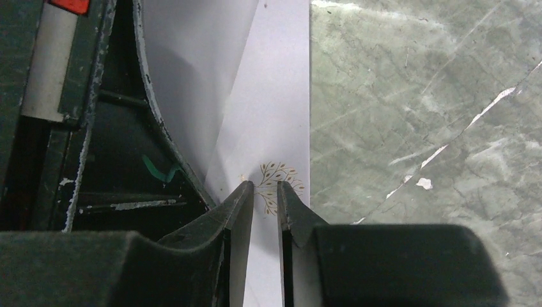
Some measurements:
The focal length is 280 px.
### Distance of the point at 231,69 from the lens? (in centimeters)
14

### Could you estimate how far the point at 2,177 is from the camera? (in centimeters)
6

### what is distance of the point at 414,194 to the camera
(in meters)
0.15

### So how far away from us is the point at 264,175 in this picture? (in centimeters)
15

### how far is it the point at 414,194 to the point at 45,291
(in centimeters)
16

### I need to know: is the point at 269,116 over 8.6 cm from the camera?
yes

